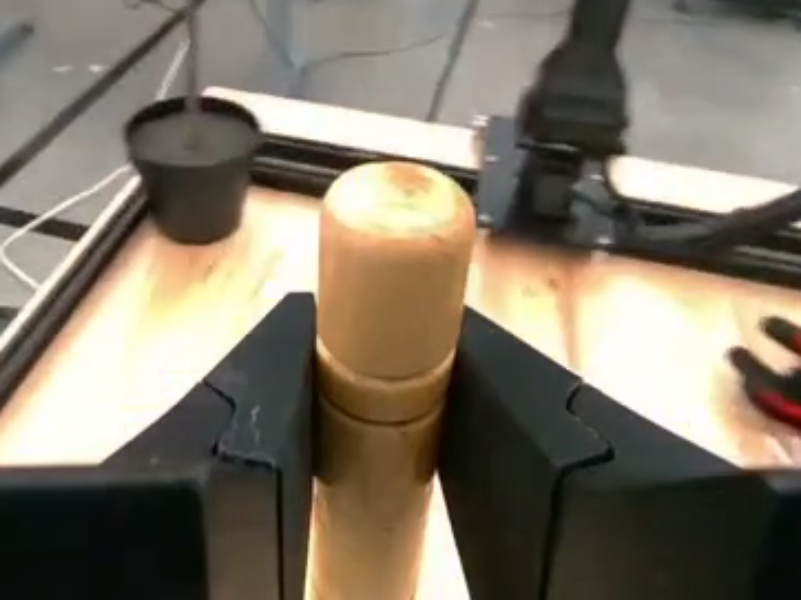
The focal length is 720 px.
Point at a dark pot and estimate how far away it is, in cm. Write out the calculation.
Pixel: (191, 149)
Endpoints: (192, 116), (192, 242)
Size in the image = 242 − 116 = 126 px
Physical size ≈ 11.2 cm
Distance = focal length × physical size / size in the image = 720 × 11.2 / 126 = 64.0 cm
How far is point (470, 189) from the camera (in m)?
0.730
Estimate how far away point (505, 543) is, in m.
0.070
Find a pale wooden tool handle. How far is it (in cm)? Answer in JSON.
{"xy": [397, 211], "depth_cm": 7.4}
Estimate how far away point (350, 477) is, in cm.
8.8
